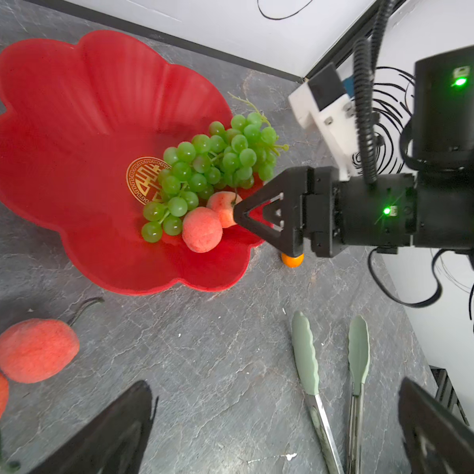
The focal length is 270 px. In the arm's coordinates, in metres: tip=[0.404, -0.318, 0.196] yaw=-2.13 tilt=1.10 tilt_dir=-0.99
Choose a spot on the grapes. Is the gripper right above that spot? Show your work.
Grapes: at (212, 164)
Where the gripper would land: (129, 391)
Offset right in the image ≈ 0.024 m
Offset up in the image ≈ 0.209 m
Image right, in the arm's axes = (cos(yaw), sin(yaw)) = (cos(-2.13), sin(-2.13)) = (-0.531, -0.848)
Image up, in the arm's axes = (-sin(yaw), cos(yaw)) = (0.848, -0.531)
Move = offset right × image right + offset up × image up = 0.024 × (-0.531, -0.848) + 0.209 × (0.848, -0.531) = (0.164, -0.131) m
New position = tip + move = (0.404, -0.318) + (0.164, -0.131) = (0.568, -0.449) m
Distance to move = √(0.164² + (-0.131)²) = 0.210 m
Lined up (within 0.02 m)? 0.210 ≥ 0.02, so no
